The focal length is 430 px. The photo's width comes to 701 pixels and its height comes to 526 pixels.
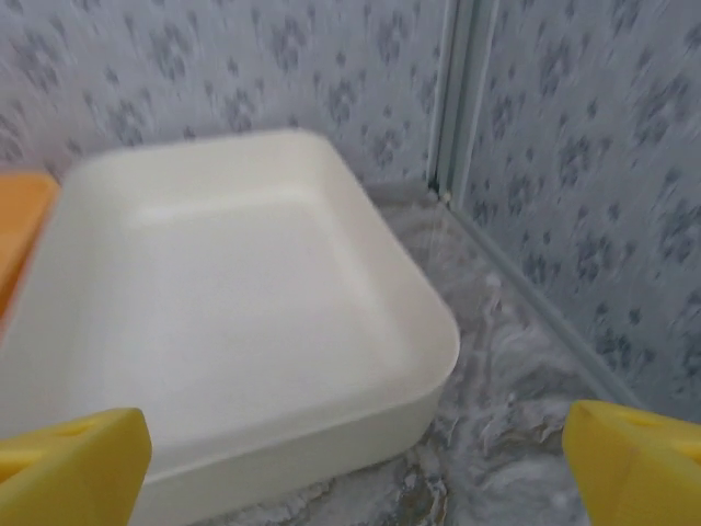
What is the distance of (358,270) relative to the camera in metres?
0.40

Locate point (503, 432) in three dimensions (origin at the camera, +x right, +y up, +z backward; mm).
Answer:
(100, -111, -280)

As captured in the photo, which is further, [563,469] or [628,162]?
[628,162]

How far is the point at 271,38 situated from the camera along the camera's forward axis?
435mm

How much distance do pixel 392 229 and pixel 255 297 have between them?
0.17 m

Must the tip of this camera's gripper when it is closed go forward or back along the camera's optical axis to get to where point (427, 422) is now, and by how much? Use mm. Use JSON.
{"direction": "forward", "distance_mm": 157}

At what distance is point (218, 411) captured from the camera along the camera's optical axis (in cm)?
28.8

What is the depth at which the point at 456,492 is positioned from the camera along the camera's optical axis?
0.25 m

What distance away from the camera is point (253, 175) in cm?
49.0

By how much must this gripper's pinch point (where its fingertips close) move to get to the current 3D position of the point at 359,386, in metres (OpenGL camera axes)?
(0.004, -0.052, -0.212)

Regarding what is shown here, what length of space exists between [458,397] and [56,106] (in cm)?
45.7

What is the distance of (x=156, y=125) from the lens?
45.3 cm

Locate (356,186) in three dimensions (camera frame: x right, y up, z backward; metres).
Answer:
(0.004, 0.067, -0.374)

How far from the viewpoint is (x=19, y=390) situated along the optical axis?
23.3cm

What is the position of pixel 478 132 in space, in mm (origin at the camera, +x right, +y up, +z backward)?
(153, 159, -517)

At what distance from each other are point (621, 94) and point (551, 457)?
0.27m

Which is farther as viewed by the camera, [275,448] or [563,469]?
[563,469]

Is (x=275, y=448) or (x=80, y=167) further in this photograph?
(x=80, y=167)

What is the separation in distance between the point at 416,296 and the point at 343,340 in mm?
81

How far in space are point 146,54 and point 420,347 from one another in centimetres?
37.8

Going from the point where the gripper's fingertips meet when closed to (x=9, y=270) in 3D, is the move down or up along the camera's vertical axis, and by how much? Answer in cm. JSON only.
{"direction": "up", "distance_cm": 3.1}

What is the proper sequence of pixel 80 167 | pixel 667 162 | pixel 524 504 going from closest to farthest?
pixel 524 504 < pixel 667 162 < pixel 80 167

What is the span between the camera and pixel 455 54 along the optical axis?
0.48m

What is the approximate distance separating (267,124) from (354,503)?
1.300ft

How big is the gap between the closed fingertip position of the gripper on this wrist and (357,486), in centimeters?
18.7

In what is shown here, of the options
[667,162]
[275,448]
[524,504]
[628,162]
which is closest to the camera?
[275,448]

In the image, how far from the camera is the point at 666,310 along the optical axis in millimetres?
317
